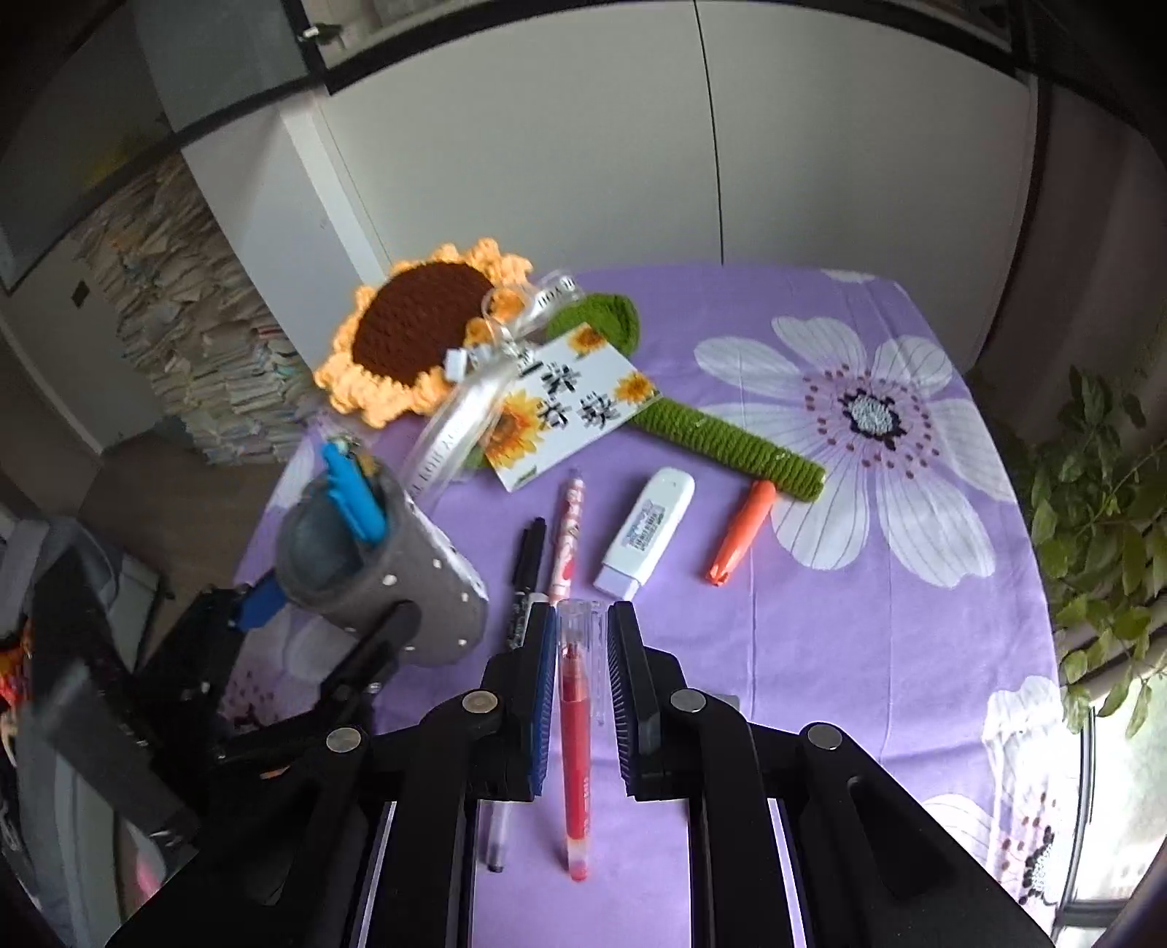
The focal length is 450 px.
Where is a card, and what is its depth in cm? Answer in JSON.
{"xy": [570, 402], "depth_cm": 27.6}
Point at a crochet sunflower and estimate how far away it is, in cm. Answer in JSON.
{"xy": [416, 329], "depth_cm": 30.7}
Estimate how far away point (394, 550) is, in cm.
15.6
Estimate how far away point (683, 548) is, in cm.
23.8
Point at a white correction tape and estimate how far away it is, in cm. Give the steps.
Location: (646, 537)
Endpoints: (625, 522), (667, 545)
Apparent size = √((667 − 625)² + (545 − 522)²) = 48 px
Real size ≈ 2.5 cm
Distance from the camera = focal length × real size / apparent size = 450 × 2.5 / 48 = 23.4 cm
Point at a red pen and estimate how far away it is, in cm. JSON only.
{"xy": [575, 737], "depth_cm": 11.4}
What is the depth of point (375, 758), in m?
0.065
